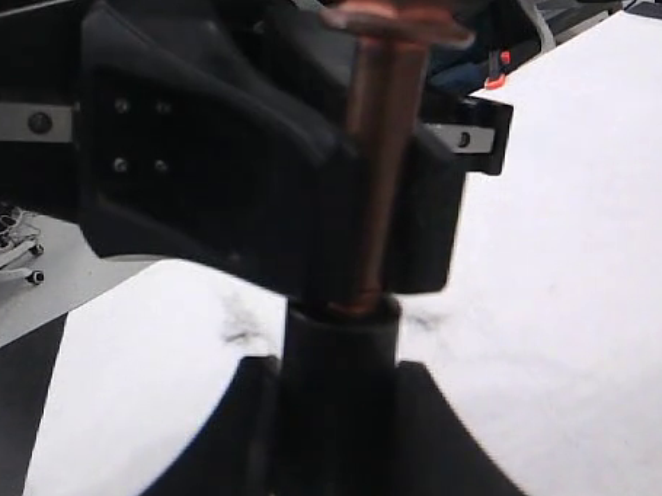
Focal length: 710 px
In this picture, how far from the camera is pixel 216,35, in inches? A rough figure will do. Roughly 4 in from the viewpoint.
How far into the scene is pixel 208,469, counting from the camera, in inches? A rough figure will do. The depth is 3 in.
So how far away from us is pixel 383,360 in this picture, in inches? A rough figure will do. Close to 4 in.
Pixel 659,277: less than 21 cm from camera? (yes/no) No
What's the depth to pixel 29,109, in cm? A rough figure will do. Maybe 14 cm.
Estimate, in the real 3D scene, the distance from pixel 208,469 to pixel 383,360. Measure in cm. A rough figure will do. I'd say 3 cm.
